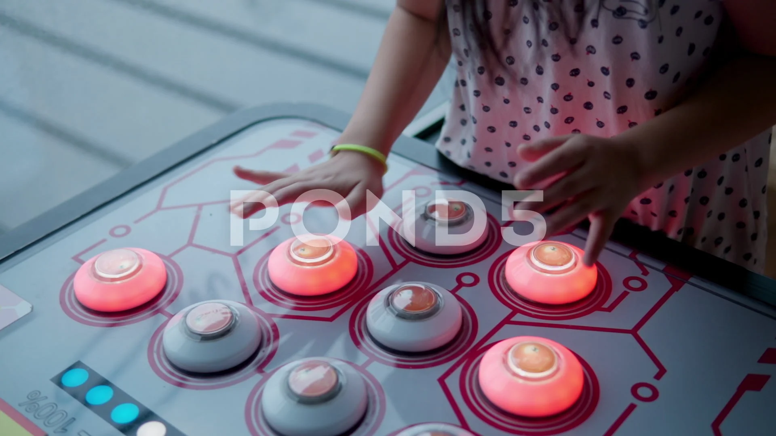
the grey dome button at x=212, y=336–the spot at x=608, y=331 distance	31.5 cm.
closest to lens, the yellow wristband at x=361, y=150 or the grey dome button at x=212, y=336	The grey dome button.
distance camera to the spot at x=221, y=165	109.4 cm.
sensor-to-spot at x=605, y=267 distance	94.7 cm.
